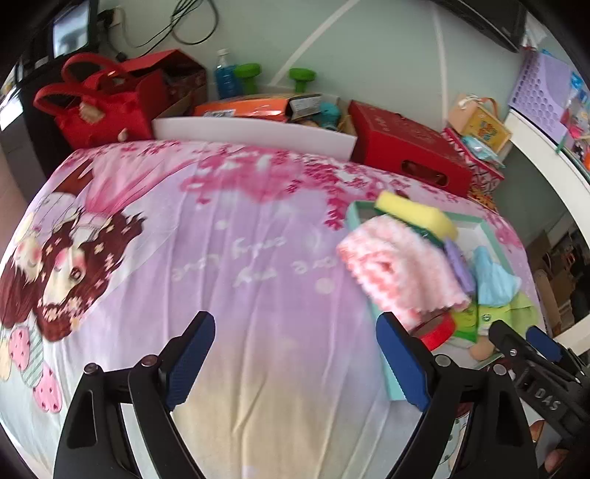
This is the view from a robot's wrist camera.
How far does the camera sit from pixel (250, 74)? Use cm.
44.7
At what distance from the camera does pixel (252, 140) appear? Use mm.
379
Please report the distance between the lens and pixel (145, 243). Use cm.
21.7
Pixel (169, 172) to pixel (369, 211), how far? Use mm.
298
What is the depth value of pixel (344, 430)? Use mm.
146
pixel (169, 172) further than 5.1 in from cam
yep
